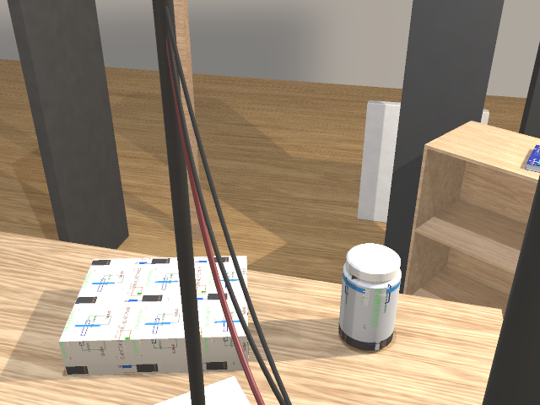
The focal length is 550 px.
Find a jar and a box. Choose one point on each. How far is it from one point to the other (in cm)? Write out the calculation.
Jar: pixel (369, 296), depth ≈ 64.4 cm
Box: pixel (148, 318), depth ≈ 66.3 cm
Difference in the image plane ≈ 26.5 cm
Depth difference = 66.3 - 64.4 = 1.9 cm
Total distance = √(difference in the image plane² + depth difference²) = √(26.5² + 1.9²) = 26.6 cm
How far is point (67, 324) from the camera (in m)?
0.653
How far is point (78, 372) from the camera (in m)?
0.653
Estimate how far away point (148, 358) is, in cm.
64.6
